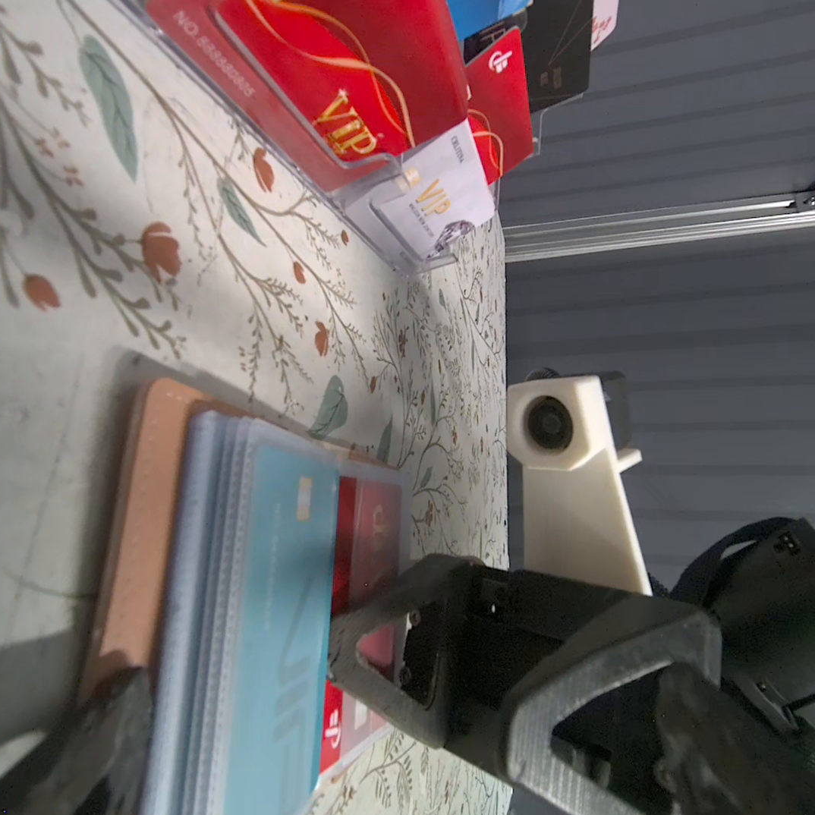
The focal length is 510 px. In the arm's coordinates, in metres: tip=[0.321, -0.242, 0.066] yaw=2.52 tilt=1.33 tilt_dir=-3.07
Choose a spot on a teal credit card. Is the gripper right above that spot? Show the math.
Teal credit card: at (278, 680)
Going straight down, the gripper lands at: (227, 680)
Error right in the image ≈ 0.022 m
Error up in the image ≈ -0.006 m
Image right, in the arm's axes = (cos(yaw), sin(yaw)) = (cos(2.52), sin(2.52)) = (-0.813, 0.582)
Image up, in the arm's axes = (-sin(yaw), cos(yaw)) = (-0.582, -0.813)
Move = error right · image right + error up · image up = 0.022 · (-0.813, 0.582) + (-0.006) · (-0.582, -0.813) = (-0.014, 0.018) m
New position = tip + move = (0.321, -0.242) + (-0.014, 0.018) = (0.307, -0.224) m
Distance to move = √((-0.014)² + 0.018²) = 0.023 m
Lined up (within 0.02 m)? 0.023 ≥ 0.02, so no
